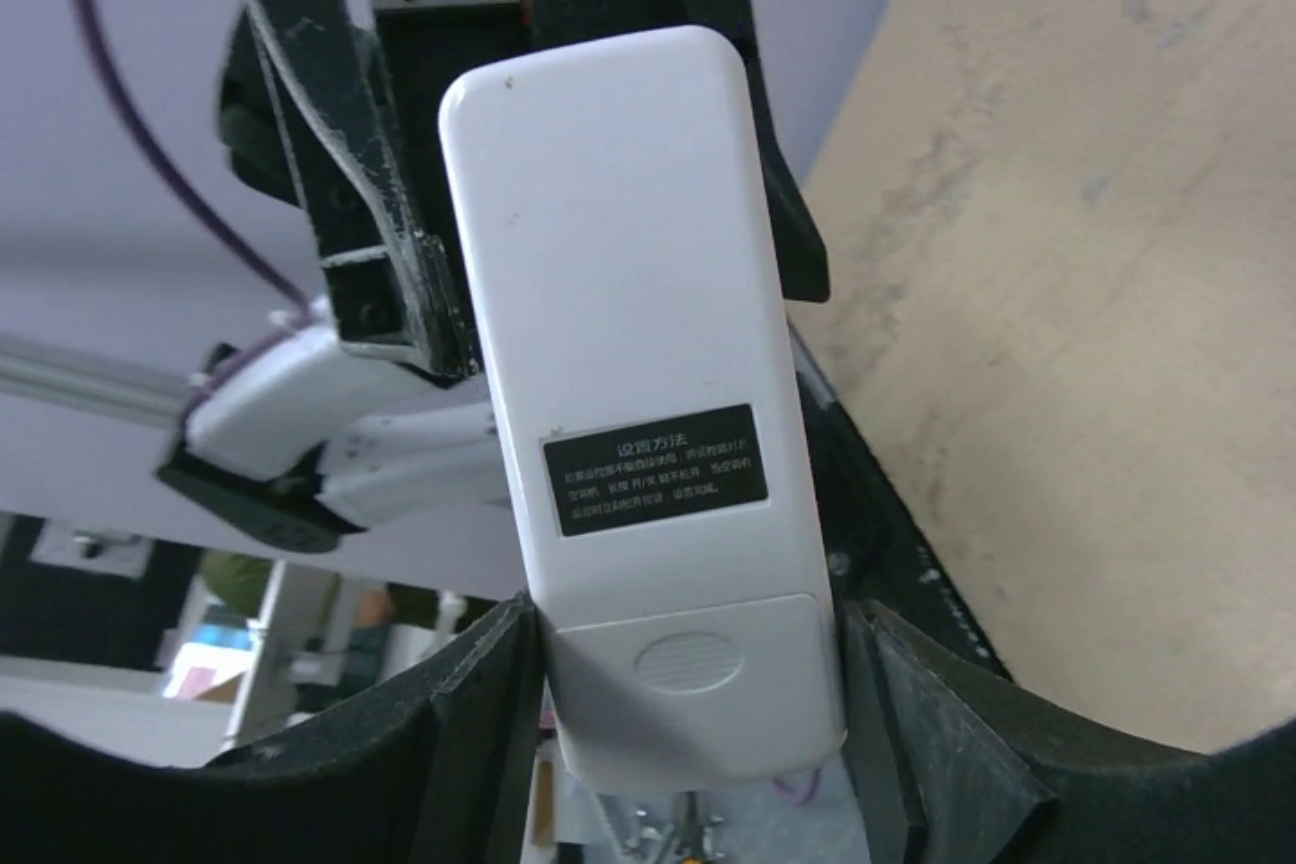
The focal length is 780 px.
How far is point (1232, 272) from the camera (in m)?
0.279
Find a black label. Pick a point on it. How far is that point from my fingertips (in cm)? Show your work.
Where the fingertips would meet: at (697, 582), depth ~ 14.8 cm
Black label: at (663, 468), depth ~ 13.3 cm
Ahead = object depth - fingertip depth = 13.3 - 14.8 = -1.5 cm
Right of the fingertips ~ -0.6 cm
Down from the fingertips ~ -2.2 cm
Distance = sqrt(ahead**2 + right**2 + down**2) = sqrt((-1.5)**2 + (-0.6)**2 + (-2.2)**2) = 2.7 cm
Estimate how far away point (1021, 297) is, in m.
0.379
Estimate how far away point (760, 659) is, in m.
0.135
